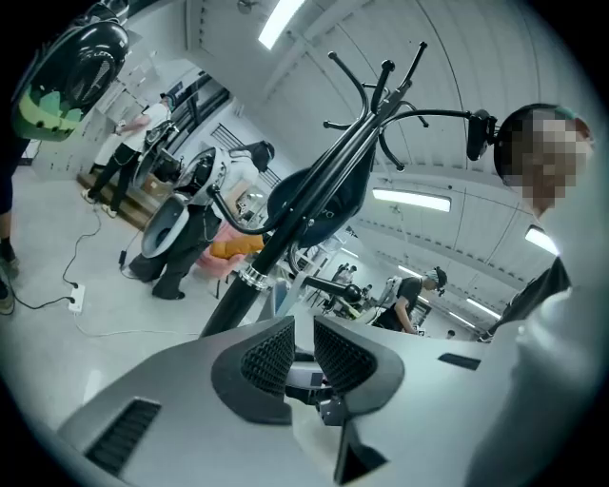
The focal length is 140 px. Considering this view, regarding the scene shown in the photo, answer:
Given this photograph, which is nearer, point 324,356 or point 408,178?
point 324,356

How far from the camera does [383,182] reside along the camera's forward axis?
2.074 metres

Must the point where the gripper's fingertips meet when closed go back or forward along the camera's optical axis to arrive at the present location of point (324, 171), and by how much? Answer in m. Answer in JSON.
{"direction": "forward", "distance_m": 0.110}

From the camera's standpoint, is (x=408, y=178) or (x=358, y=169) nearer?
(x=358, y=169)

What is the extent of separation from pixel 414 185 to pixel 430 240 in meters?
1.567

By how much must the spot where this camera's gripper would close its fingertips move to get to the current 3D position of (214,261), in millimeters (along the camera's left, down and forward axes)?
(1002, 125, 1338)

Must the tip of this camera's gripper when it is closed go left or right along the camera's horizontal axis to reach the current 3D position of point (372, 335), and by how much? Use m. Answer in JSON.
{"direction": "right", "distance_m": 0.032}

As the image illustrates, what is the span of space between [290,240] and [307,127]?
111.99 inches

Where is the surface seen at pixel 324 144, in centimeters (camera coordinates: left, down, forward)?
(-38.5, -185.2, 229.9)

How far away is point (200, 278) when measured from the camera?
1585 mm

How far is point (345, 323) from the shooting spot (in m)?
0.091

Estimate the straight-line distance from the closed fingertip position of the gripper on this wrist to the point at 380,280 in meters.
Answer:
4.881

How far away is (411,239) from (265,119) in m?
4.235

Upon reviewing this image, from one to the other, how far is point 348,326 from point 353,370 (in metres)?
0.028

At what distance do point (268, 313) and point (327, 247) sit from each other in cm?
303.5

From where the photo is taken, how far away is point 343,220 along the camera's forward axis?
24.6cm

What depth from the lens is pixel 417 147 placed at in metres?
1.269

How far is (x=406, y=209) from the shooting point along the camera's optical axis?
2331 mm

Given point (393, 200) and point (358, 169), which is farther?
point (393, 200)

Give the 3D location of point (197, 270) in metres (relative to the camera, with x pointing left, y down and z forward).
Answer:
(1.369, 0.329, 1.592)

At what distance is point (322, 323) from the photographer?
0.095 metres

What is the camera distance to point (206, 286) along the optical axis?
154.1cm

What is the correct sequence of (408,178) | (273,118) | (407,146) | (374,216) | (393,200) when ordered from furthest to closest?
(374,216)
(273,118)
(393,200)
(408,178)
(407,146)

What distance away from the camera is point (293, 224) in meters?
0.214

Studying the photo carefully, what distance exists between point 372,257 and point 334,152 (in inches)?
187.66

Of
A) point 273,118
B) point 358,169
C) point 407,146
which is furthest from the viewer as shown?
point 273,118

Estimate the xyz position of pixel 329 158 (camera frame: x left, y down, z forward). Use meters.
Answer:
(-0.044, -0.149, 0.223)
